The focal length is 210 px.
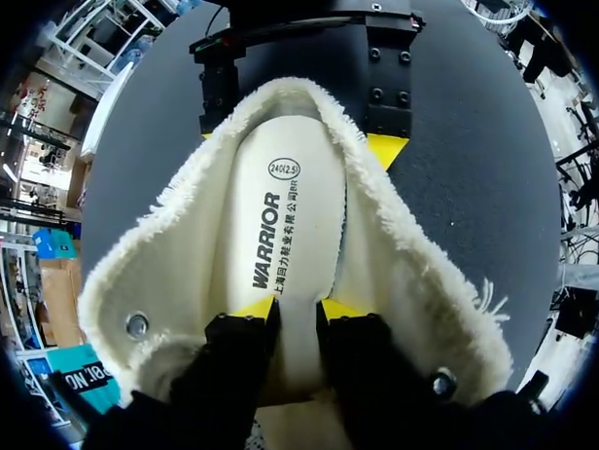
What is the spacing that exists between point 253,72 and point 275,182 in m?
0.126

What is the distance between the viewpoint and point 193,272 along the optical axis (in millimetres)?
79

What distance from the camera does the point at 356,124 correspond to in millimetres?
120

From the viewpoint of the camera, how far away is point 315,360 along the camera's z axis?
0.092 meters

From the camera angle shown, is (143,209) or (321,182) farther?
(143,209)

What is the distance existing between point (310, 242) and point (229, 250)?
4.4 cm

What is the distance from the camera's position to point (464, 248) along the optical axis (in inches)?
3.82

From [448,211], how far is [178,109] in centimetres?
25.5

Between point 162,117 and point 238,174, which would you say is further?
point 162,117

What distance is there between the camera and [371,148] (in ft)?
0.290

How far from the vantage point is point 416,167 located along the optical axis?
0.358 feet

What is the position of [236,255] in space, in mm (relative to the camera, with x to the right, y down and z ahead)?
(-34, 16, 106)

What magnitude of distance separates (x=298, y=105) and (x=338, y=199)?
0.056 m

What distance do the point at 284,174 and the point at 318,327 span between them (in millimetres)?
79

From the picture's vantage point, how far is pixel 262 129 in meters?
0.105

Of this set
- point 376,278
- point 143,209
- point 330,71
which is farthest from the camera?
point 143,209

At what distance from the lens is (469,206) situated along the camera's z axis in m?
0.098

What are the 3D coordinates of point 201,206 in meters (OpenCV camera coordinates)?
(-0.043, -0.008, 0.084)

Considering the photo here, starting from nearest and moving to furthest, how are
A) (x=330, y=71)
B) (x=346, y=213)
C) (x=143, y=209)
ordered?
(x=346, y=213), (x=330, y=71), (x=143, y=209)

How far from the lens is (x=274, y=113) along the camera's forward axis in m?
0.103

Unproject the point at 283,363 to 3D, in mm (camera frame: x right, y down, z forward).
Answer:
(-9, 76, 94)

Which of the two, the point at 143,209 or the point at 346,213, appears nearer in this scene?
the point at 346,213

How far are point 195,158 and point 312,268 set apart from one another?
77 mm
